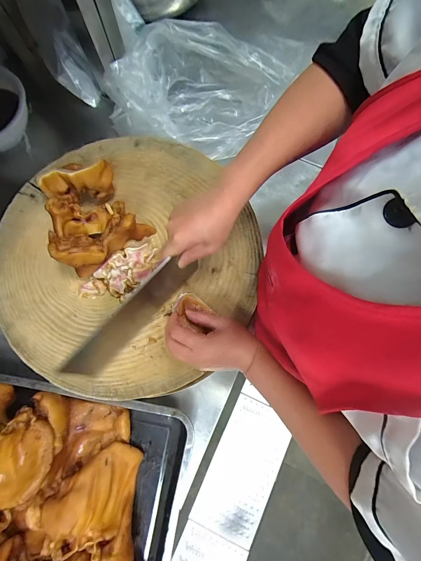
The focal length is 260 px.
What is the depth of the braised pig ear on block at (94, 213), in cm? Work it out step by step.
Edge pixels: (41, 176), (101, 266)
True size: about 17.9 cm
Size in the image = sqrt((101 - 41)^2 + (266 - 176)^2) = 108 px
Distance = focal length * true size / size in the image = 260 * 17.9 / 108 = 43.1 cm
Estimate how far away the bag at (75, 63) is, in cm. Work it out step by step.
Edge pixels: (54, 31), (96, 107)
True size: about 18.9 cm
Size in the image = sqrt((96 - 54)^2 + (107 - 31)^2) = 87 px
Distance = focal length * true size / size in the image = 260 * 18.9 / 87 = 56.5 cm
